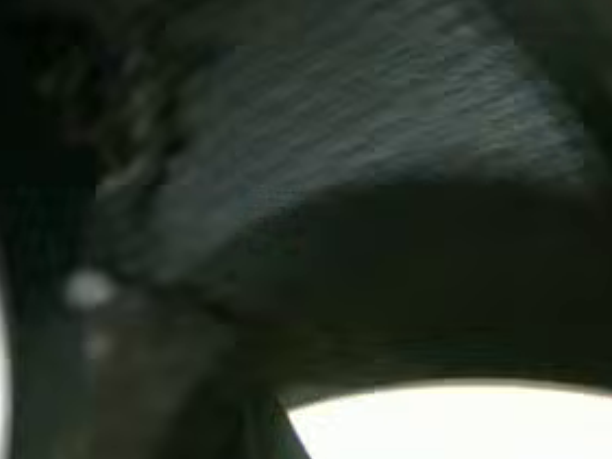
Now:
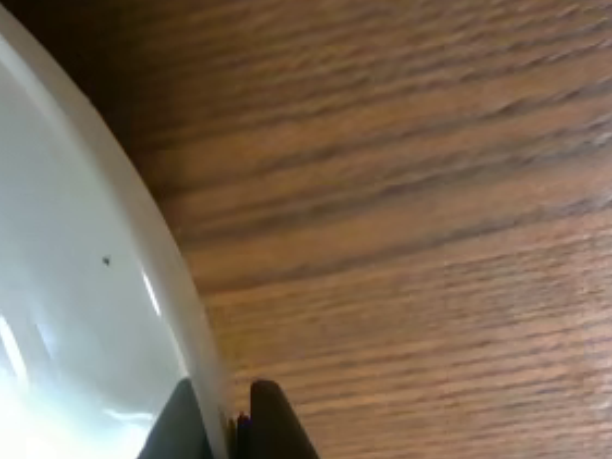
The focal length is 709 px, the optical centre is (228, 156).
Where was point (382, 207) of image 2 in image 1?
out of view
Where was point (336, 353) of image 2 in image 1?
out of view
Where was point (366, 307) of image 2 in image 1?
out of view
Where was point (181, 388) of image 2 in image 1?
on the gripper
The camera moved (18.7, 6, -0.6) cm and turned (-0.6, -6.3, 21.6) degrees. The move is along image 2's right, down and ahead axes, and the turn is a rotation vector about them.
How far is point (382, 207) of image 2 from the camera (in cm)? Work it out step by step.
Match in image 1: out of view, so can't triangulate
Depth ≈ 11.9 cm
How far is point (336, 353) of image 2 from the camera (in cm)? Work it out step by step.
Match in image 1: out of view, so can't triangulate
Depth ≈ 12.8 cm
